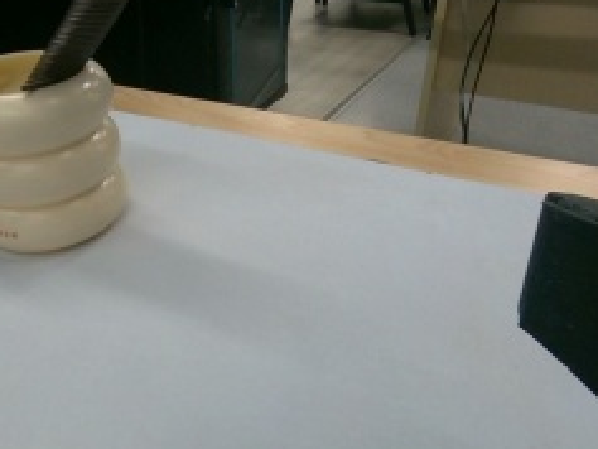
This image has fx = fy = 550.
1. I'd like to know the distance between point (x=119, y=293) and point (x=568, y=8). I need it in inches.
54.0 in
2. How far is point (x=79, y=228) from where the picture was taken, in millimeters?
313 mm
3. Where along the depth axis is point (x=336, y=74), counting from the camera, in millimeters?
2700 mm
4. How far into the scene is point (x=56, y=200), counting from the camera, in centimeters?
29.7 cm
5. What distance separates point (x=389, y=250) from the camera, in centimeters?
33.3 cm
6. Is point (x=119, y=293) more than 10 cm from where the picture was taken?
Yep
